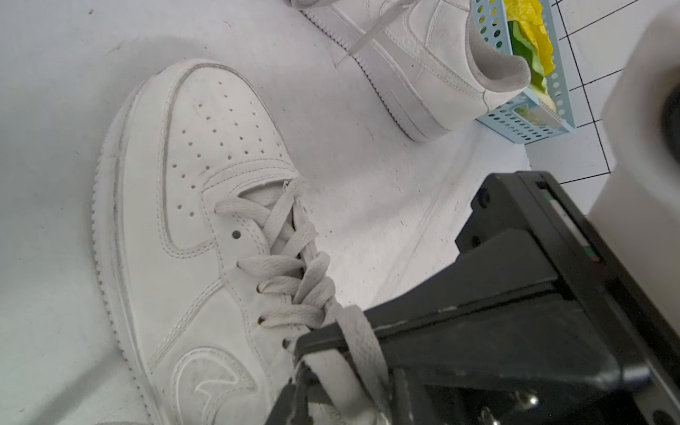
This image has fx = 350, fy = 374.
**Which of the two, pixel (528, 146) or pixel (147, 165), is further from the camera?**
It would be pixel (528, 146).

**Which of the two, pixel (272, 152) or pixel (244, 263), is further from the camera?**
It would be pixel (272, 152).

**Which of the two, pixel (217, 123) or pixel (211, 361), is further from the camera?**
It would be pixel (217, 123).

**Pixel (210, 206) is less than 80 millimetres from camera, true?**
No.

**how far away is pixel (211, 361) from pixel (244, 263)
A rough figure will do.**
approx 38 millimetres

**Please compute the straight-line distance between pixel (210, 206) and pixel (528, 146). A rough figure will do.**
Straight line: 636 millimetres.

**Give me the direct distance from pixel (272, 152) to pixel (217, 123). A rough figure will do.**
It comes to 31 millimetres.

